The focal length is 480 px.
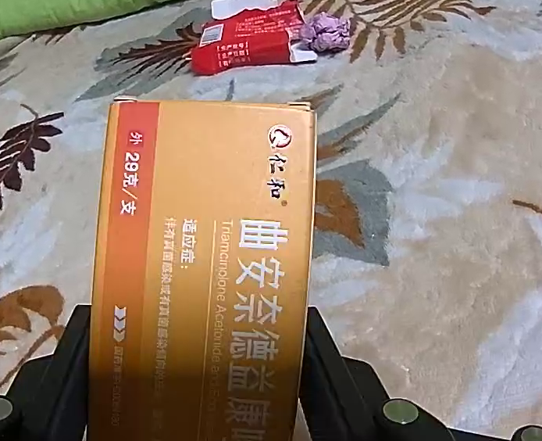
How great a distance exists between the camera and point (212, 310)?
97 mm

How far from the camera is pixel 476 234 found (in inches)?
7.81

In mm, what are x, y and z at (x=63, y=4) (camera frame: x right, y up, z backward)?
(-219, 235, -446)

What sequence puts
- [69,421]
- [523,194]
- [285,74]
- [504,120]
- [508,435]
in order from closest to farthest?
1. [69,421]
2. [508,435]
3. [523,194]
4. [504,120]
5. [285,74]

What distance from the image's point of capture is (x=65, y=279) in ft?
0.773

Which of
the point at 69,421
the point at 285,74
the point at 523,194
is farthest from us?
the point at 285,74

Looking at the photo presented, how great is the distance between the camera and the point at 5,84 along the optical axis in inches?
15.89

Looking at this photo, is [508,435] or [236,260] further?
[508,435]

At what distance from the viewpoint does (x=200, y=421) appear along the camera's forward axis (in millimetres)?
95

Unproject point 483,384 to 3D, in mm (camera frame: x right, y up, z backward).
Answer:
(78, -59, -154)

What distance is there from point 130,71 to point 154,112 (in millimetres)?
304

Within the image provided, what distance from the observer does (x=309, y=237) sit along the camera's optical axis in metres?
0.100

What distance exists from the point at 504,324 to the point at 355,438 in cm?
11.6

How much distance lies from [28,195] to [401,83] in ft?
0.817

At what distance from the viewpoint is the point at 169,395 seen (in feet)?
0.311

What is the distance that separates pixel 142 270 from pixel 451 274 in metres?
0.138

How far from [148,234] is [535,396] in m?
0.144

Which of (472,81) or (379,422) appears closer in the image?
(379,422)

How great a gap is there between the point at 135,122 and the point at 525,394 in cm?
15.5

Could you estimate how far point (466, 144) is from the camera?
23.1 cm

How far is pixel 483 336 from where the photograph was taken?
0.548ft

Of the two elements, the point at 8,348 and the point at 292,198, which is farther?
the point at 8,348

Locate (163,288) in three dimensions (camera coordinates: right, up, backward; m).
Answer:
(-0.022, -0.014, -0.097)
